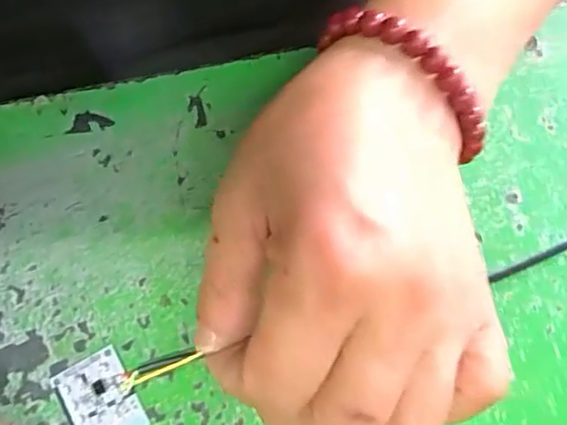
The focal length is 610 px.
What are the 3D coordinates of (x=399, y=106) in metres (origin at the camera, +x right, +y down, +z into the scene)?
(0.034, -0.032, 0.179)

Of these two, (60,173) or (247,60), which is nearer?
(60,173)

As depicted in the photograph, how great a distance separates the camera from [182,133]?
0.825 feet

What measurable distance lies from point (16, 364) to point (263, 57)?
160 mm

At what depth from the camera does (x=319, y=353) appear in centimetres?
15.4

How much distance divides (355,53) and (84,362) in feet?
0.472

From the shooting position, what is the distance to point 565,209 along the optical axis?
0.825 feet

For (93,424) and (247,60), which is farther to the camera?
(247,60)

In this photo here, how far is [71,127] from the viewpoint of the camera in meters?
0.250

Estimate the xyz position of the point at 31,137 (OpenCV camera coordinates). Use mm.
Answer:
(-104, -31, 246)

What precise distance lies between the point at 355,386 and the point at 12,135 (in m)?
0.176

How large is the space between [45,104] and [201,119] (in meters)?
0.066

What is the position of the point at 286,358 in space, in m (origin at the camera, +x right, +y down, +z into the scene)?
(0.001, 0.037, 0.155)

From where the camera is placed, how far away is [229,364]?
17.6 centimetres

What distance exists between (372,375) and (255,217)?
56mm

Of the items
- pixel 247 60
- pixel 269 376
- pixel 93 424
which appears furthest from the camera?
pixel 247 60

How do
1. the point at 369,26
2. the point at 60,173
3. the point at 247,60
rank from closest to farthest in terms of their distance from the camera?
the point at 369,26, the point at 60,173, the point at 247,60

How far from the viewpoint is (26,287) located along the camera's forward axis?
0.748 ft

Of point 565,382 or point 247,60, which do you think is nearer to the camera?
point 565,382

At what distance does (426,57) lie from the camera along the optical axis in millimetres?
181

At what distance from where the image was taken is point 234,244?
182mm

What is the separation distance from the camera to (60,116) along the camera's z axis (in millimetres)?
251

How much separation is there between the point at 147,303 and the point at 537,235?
0.157m
